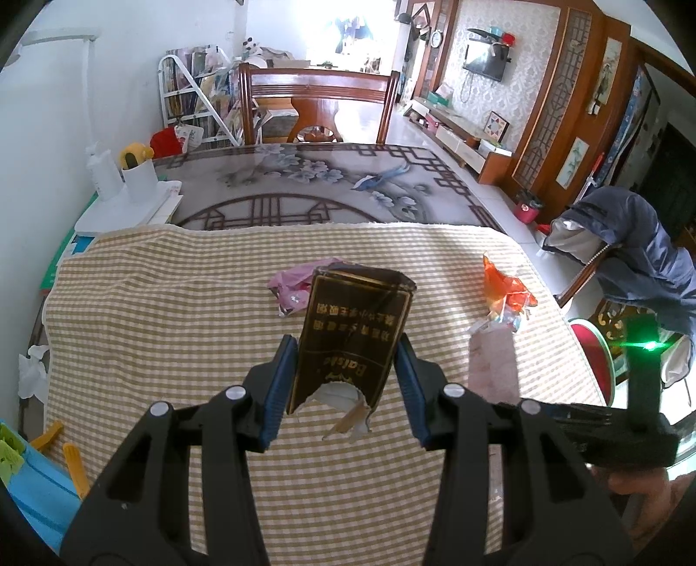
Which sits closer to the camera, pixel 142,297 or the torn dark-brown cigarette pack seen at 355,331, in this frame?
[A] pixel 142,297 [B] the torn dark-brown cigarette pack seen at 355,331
B
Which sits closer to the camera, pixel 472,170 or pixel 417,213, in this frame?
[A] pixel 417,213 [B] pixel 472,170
A
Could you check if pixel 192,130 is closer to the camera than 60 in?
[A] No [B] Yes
B
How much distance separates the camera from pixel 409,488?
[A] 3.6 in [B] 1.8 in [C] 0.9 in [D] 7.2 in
D
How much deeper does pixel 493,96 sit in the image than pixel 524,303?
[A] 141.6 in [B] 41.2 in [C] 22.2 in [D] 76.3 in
D
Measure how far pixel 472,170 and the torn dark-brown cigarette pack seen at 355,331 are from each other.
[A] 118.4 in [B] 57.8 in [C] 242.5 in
A
